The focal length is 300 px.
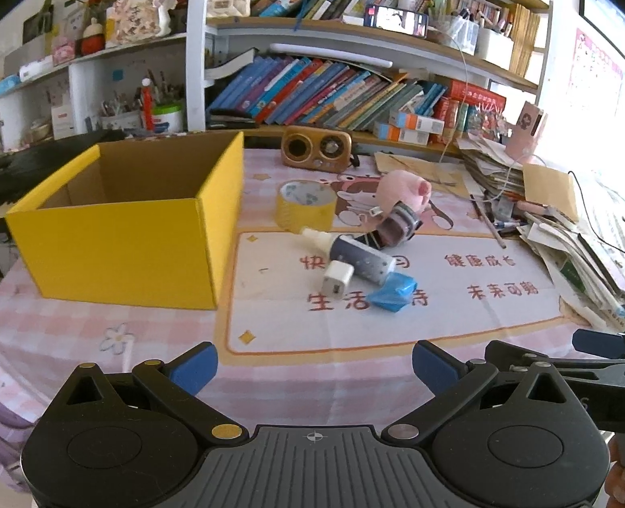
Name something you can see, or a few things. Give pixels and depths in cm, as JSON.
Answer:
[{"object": "brown retro radio", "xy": [317, 148], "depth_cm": 56.4}, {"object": "open yellow box", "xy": [126, 235], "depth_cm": 21.8}, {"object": "yellow tape roll", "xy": [305, 206], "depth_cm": 37.7}, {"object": "white charger", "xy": [338, 280], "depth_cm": 29.3}, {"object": "pink plush pig", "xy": [404, 190], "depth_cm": 40.7}, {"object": "purple tape roll", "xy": [398, 227], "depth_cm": 35.5}]

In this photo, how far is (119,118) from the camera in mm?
705

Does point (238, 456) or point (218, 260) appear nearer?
point (238, 456)

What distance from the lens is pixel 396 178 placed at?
1.358 feet

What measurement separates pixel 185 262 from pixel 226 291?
0.072m

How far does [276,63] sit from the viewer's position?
0.652 metres

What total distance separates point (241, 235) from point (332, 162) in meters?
0.279

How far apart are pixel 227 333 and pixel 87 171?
1.068 feet

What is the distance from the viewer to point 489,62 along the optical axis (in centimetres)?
57.1

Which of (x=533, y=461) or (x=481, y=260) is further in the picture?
(x=481, y=260)

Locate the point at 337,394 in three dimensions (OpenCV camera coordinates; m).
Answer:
(0.021, 0.121, 0.239)

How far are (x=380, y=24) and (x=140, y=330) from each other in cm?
77.3

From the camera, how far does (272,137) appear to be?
744 millimetres

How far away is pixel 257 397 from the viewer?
0.233 meters

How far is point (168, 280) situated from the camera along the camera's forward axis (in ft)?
0.827

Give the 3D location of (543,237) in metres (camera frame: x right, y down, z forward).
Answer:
(0.401, -0.035, 0.411)

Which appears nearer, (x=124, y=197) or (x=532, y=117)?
(x=124, y=197)

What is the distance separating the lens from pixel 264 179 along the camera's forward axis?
1.767 ft
